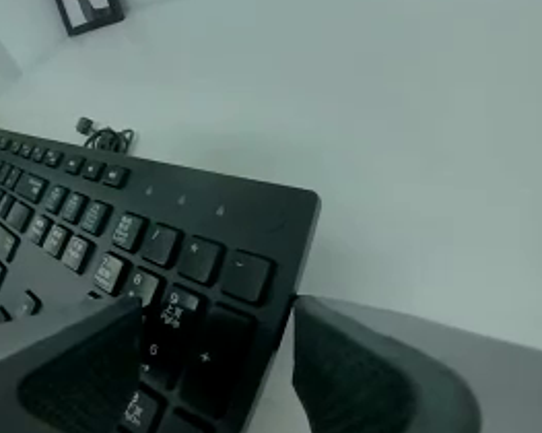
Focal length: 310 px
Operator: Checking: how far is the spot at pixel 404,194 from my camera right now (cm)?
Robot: 15.1 cm.
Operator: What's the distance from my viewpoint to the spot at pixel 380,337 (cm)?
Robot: 8.3 cm.
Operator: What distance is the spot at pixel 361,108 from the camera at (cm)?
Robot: 18.6 cm.
